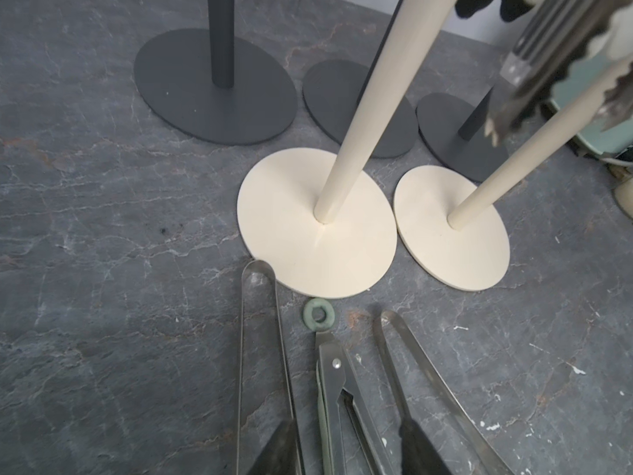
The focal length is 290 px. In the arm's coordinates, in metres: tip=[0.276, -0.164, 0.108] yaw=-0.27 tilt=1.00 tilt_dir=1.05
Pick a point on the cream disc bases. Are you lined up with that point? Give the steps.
Cream disc bases: at (293, 235)
Spot straight below the gripper: (287, 428)
Offset right in the image ~ -0.007 m (measured in the arm's xy plane; from this camera angle, the point appears right of the landing spot)
Offset up in the image ~ 0.127 m
Image right, in the arm's axes = (cos(yaw), sin(yaw)) = (cos(-0.27), sin(-0.27)) = (0.964, -0.267)
Image up, in the arm's axes = (-sin(yaw), cos(yaw)) = (0.267, 0.964)
Move = offset right * image right + offset up * image up = -0.007 * (0.964, -0.267) + 0.127 * (0.267, 0.964) = (0.027, 0.124) m
New position = tip + move = (0.276, -0.164) + (0.027, 0.124) = (0.303, -0.040) m
Length of the move = sqrt(0.027**2 + 0.124**2) = 0.127 m
Lined up (within 0.02 m)? 0.127 >= 0.02, so no
